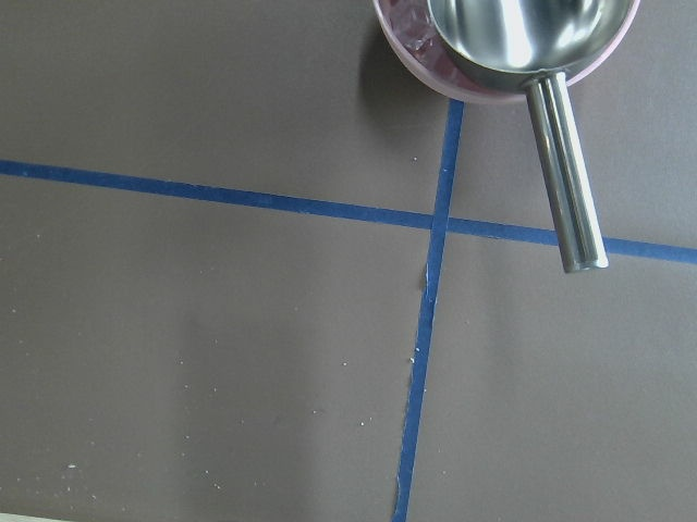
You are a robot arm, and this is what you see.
Depth to the surface at 557,342, please. Use centimetres. Digits only.
34.4

For this image, determine the depth of the surface at 552,369. Use centimetres. Digits only.
34.4

The surface at 637,371 is how far from the camera (centimetres)? Digits only.
34.3

How far into the scene is the surface at 208,377, counting from the camera (centimetres)? Digits only.
34.9

Say the depth of the surface at 249,141. Use centimetres. Digits only.
34.5

